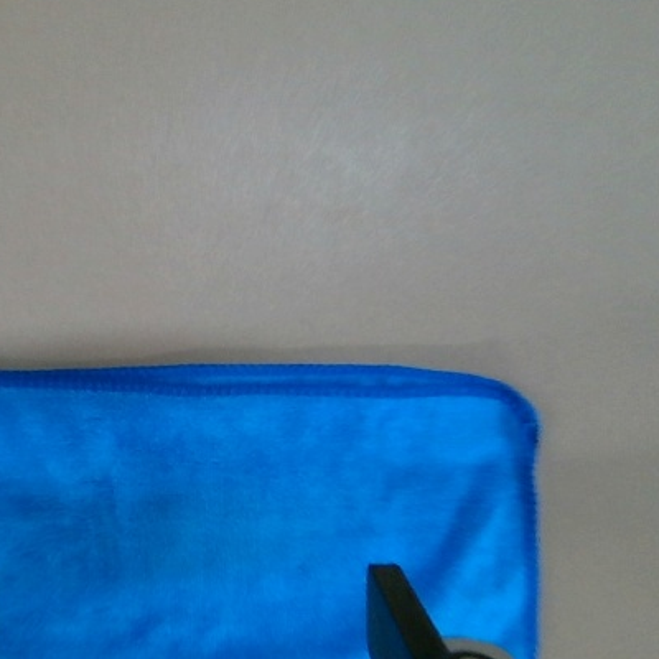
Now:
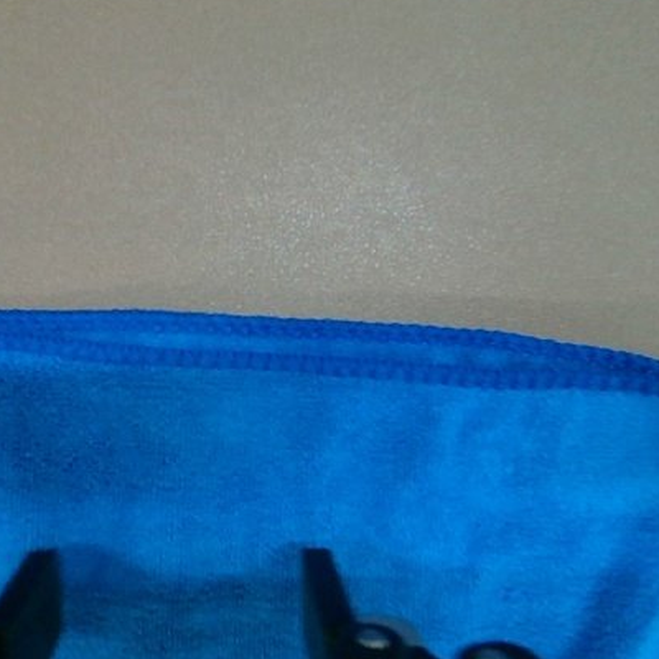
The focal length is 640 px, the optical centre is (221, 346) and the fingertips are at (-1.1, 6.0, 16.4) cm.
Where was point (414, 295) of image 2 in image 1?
[351, 344]
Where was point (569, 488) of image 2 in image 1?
[442, 451]
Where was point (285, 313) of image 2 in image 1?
[277, 361]
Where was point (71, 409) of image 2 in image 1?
[159, 421]
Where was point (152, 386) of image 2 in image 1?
[204, 407]
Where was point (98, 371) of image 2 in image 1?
[173, 400]
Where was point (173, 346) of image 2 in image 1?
[215, 383]
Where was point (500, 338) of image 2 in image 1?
[399, 369]
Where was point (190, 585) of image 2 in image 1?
[231, 514]
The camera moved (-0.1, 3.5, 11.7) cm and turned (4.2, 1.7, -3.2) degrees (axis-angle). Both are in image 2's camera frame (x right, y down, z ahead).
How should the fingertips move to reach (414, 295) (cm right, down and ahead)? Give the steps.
In image 1: (351, 344)
Lens distortion: small
Without the rotation = (351, 344) rotated by (-4.2, -1.7, 3.2) degrees = (330, 398)
Disparity in y = 398 - 295 = 103 px
Pixels from centre = 398 - 346 = 52 px
Depth = (focal length * move down - pixels from centre * move ahead) / disparity = (640 * 3.5 - 52 * 11.7) / 103 = (2240 - 608.4) / 103 = 1631.6 / 103 = 15.8 cm
Right of the camera = (x - centre x) * depth / focal length = (414 - 221) * 15.8 / 640 = 4.8 cm
Down from the camera = (y - centre y) * depth / focal length = (295 - 346) * 15.8 / 640 = -1.3 cm
From the fingertips = (right, down, depth) - fingertips = (4.8, -1.3, 15.8) - (-1.1, 6.0, 16.4) = (5.9, -7.3, -0.6) cm
Between the fingers? no
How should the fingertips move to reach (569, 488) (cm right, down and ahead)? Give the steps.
In image 1: (442, 451)
Lens distortion: small
Without the rotation = (442, 451) rotated by (-4.2, -1.7, 3.2) degrees = (417, 510)
Disparity in x = 417 - 569 = -152 px
Pixels from centre = 417 - 221 = 196 px
Depth = (focal length * move right - pixels from centre * move ahead) / disparity = (640 * (-0.1) - 196 * 11.7) / (-152) = (-64 - 2293.2) / (-152) = -2357.2 / (-152) = 15.5 cm
Right of the camera = (x - centre x) * depth / focal length = (569 - 221) * 15.5 / 640 = 8.4 cm
Down from the camera = (y - centre y) * depth / focal length = (488 - 346) * 15.5 / 640 = 3.4 cm
From the fingertips = (right, down, depth) - fingertips = (8.4, 3.4, 15.5) - (-1.1, 6.0, 16.4) = (9.5, -2.6, -0.9) cm
Between the fingers? no
